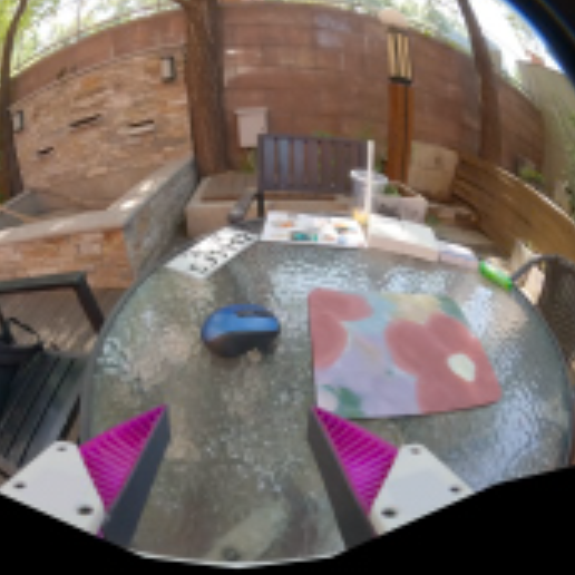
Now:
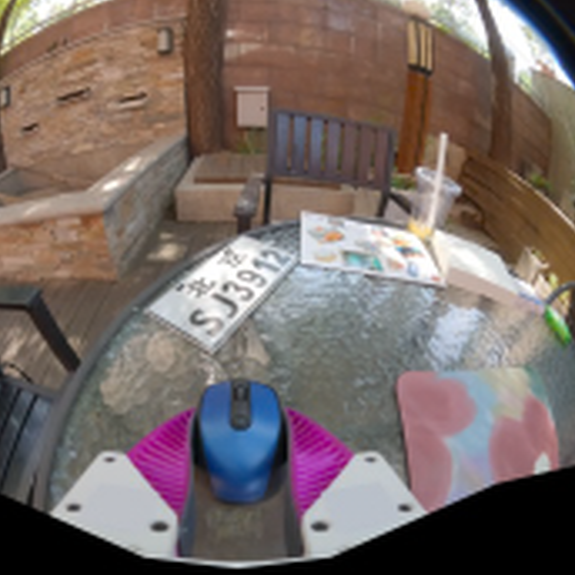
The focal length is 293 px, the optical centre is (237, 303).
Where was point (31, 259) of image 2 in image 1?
[57, 270]
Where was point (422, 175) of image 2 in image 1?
[357, 176]
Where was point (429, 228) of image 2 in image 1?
[365, 214]
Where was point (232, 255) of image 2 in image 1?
[217, 237]
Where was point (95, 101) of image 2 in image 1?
[106, 127]
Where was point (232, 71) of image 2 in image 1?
[232, 95]
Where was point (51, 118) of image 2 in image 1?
[65, 142]
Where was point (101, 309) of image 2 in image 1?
hidden
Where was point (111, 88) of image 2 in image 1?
[121, 114]
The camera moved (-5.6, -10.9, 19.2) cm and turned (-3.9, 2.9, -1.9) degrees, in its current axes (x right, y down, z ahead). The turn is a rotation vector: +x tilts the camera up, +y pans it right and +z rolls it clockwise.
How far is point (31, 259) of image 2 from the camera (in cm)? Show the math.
Same point in image 1: (57, 270)
Lens distortion: too large to triangulate
Estimated depth ≈ 145.2 cm
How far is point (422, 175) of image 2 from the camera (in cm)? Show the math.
Same point in image 1: (357, 176)
Lens distortion: too large to triangulate
Estimated depth ≈ 36.5 cm
